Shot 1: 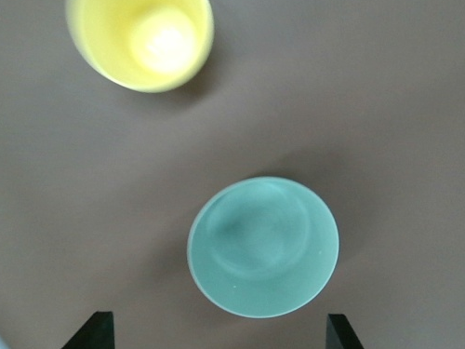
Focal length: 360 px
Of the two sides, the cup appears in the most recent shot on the left.
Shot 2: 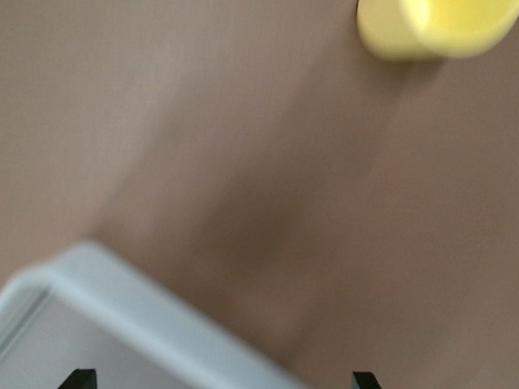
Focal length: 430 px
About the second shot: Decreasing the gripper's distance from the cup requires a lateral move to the right.
